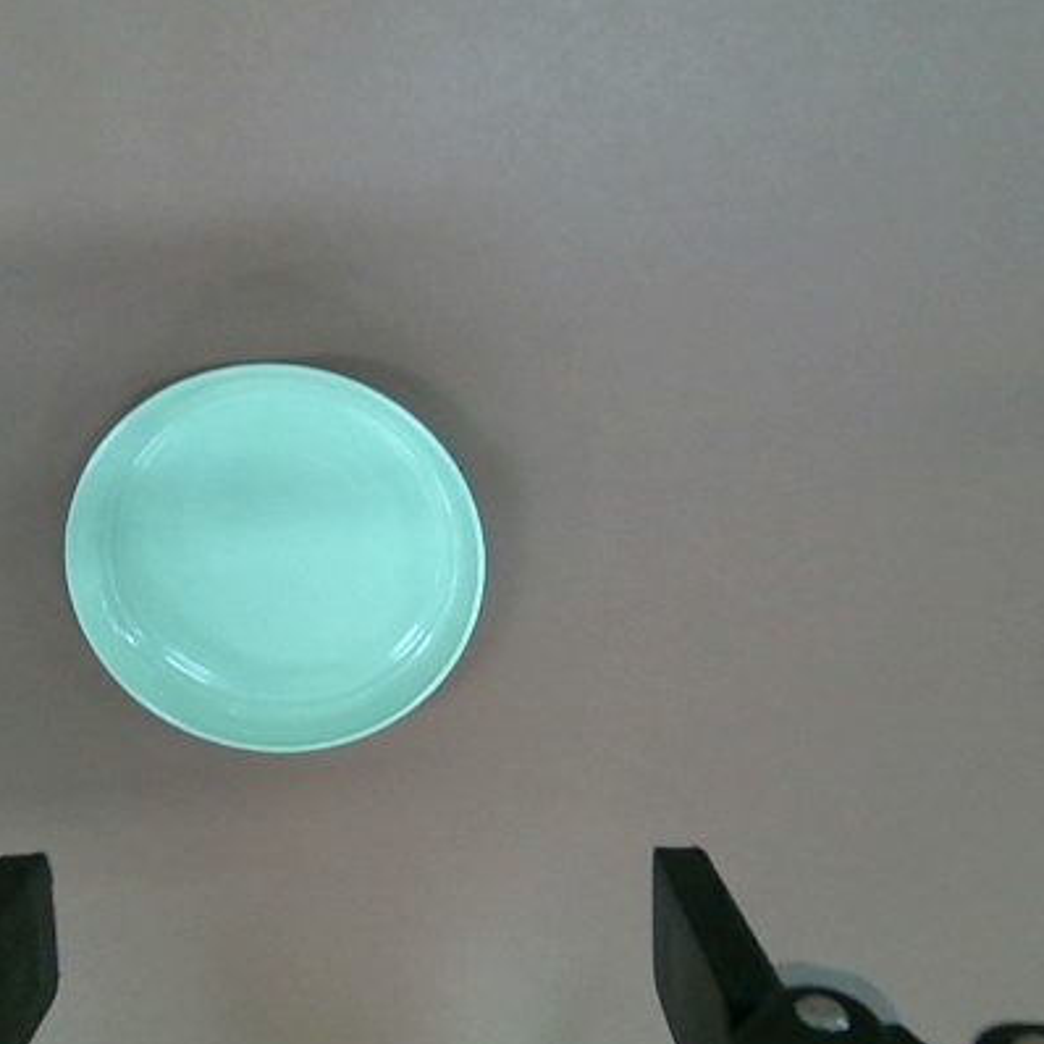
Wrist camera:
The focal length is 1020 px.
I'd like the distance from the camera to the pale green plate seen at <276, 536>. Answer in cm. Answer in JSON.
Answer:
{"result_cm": 49.9}
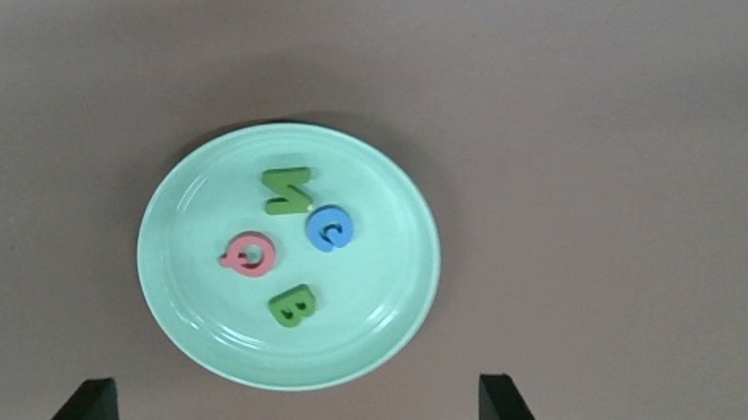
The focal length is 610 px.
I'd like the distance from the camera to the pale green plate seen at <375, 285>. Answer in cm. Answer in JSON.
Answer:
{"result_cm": 43.2}
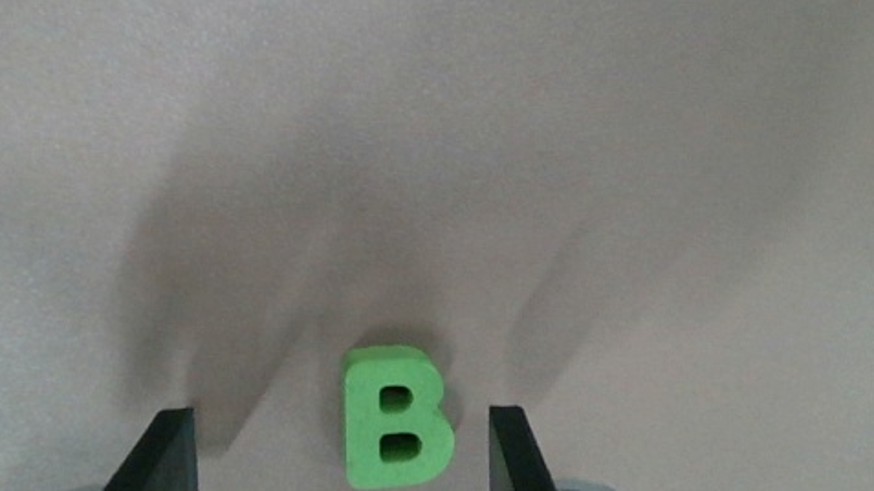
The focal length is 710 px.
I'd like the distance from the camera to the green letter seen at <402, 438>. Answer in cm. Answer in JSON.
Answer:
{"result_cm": 16.3}
